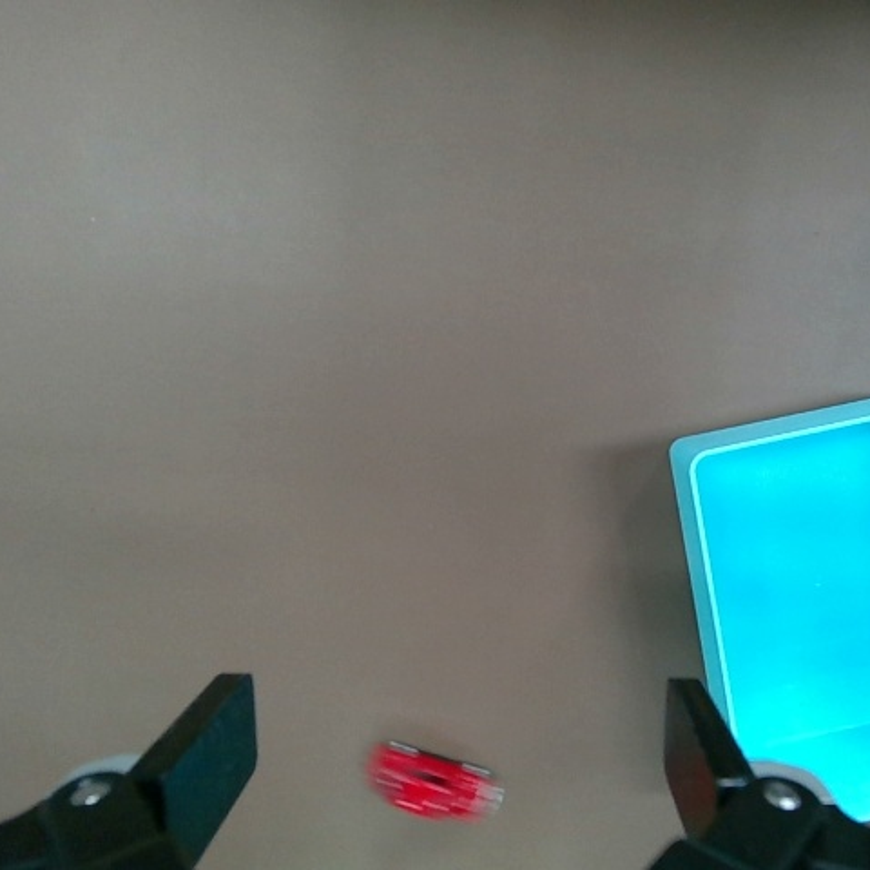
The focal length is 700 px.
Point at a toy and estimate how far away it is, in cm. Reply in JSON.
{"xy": [435, 782], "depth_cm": 63.9}
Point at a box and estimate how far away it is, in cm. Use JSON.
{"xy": [845, 423], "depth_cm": 50.3}
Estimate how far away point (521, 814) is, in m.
0.650
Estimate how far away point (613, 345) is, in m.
0.575
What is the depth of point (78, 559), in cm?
59.3
